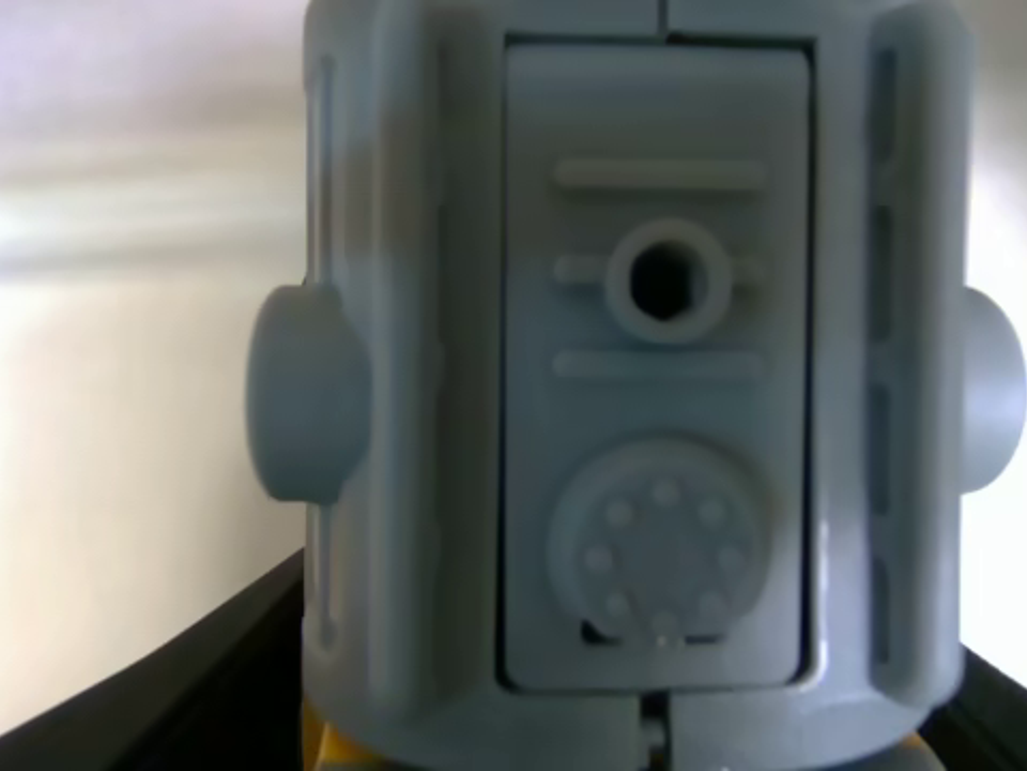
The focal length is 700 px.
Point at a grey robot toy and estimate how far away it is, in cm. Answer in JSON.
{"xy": [640, 367], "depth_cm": 5.7}
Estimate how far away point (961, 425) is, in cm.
5.7
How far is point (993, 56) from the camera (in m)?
0.14
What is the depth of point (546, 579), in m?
0.06
